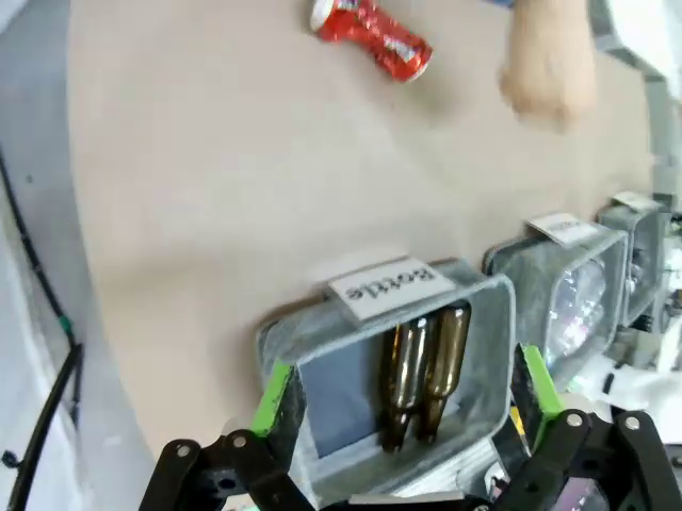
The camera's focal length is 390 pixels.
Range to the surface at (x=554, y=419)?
87 millimeters, roughly.
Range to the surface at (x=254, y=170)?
342 millimeters, roughly.
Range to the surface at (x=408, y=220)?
434 millimeters, roughly.
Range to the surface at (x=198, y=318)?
342 millimeters, roughly.
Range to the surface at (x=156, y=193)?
304 millimeters, roughly.
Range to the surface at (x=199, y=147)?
315 millimeters, roughly.
